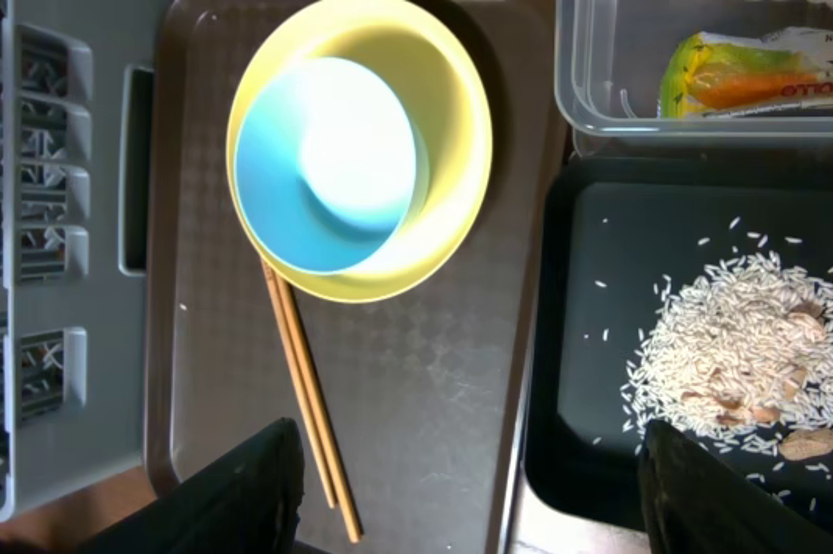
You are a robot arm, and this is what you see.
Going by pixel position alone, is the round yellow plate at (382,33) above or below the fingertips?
above
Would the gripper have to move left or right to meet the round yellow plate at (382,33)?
left
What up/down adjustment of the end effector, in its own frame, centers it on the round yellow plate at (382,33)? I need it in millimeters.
up by 79 mm
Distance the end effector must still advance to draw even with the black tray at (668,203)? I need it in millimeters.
about 190 mm
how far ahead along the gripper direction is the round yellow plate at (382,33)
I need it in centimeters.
about 26.6 cm
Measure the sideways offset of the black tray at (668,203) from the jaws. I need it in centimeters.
right by 10.7 cm
